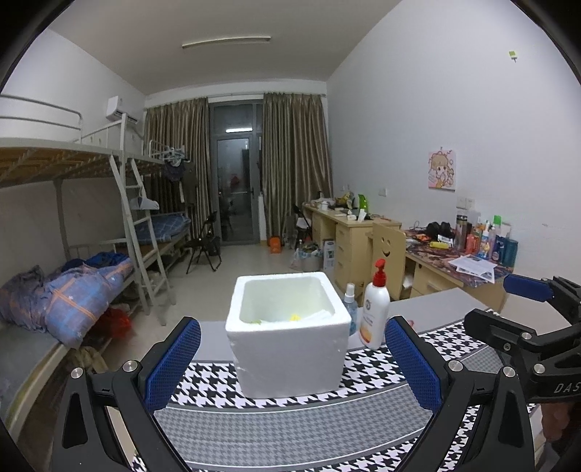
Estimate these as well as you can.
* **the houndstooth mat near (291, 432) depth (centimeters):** 25.8
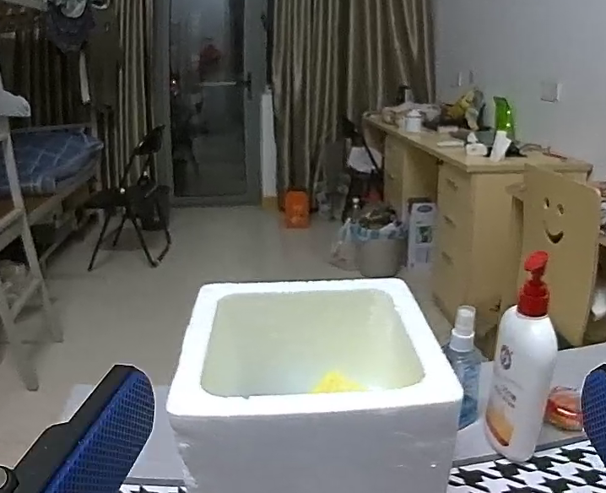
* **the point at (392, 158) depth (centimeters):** 293.3
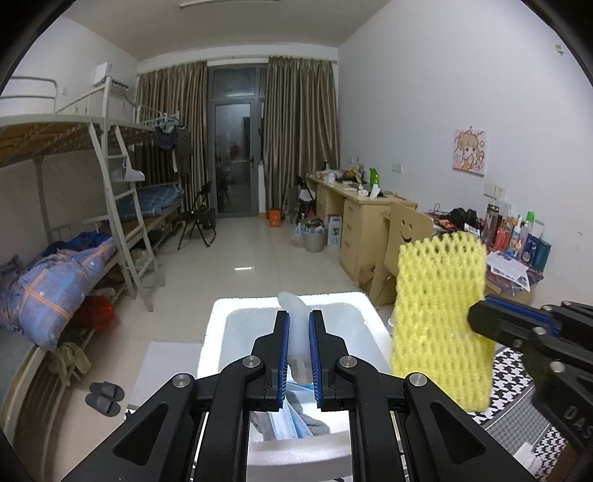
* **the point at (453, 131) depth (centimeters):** 116.5
